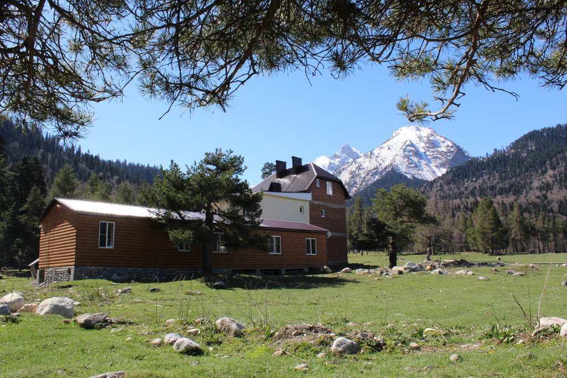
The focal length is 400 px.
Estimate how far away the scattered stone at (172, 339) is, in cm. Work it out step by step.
Opposite edges: (165, 344), (178, 333)
Real size ≈ 30.2 cm
Apparent size = √((178 − 165)² + (344 − 333)²) = 17 px
Depth = focal length × real size ÷ apparent size = 400 × 30.2 ÷ 17 = 710.6 cm
